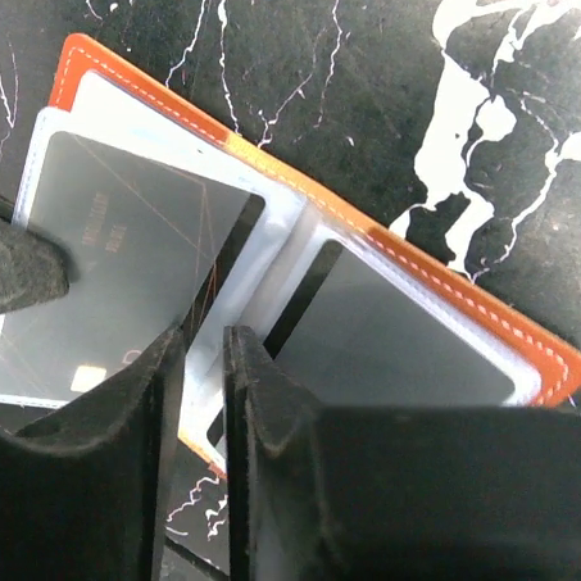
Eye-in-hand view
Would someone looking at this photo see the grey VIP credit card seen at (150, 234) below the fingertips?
No.

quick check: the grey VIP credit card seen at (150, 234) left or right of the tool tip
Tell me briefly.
My answer: left.

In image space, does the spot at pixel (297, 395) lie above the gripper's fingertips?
No.

